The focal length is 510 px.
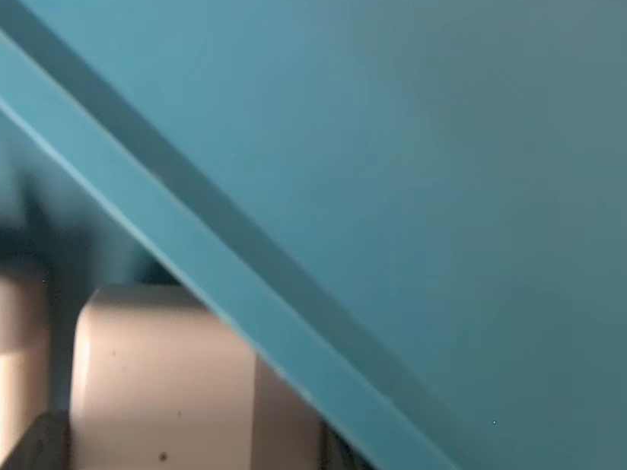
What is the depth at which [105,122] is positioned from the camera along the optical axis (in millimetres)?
58

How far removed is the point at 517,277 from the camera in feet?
0.26

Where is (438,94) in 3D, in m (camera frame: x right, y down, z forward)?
(0.017, -0.018, 0.075)

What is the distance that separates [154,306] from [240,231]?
3.6cm

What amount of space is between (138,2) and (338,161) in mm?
33

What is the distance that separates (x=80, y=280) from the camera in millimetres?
119

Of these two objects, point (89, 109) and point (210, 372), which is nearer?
point (89, 109)

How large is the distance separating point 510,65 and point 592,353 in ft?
0.12

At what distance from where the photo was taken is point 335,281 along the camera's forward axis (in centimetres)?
6.9

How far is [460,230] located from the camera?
0.247 ft

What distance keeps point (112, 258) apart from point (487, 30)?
0.301 ft

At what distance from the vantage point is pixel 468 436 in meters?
0.07

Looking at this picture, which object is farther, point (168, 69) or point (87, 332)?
point (87, 332)

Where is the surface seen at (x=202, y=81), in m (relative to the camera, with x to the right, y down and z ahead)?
(-0.014, -0.018, 0.063)

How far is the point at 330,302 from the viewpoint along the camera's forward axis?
2.69 inches

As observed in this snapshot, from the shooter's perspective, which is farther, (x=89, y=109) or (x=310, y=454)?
(x=310, y=454)

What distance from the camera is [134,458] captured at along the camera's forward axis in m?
0.09

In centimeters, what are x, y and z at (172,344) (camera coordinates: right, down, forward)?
(-2.5, 1.8, 9.0)

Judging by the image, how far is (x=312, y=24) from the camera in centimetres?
6.8

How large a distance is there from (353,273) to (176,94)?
0.03 m

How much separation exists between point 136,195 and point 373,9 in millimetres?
41
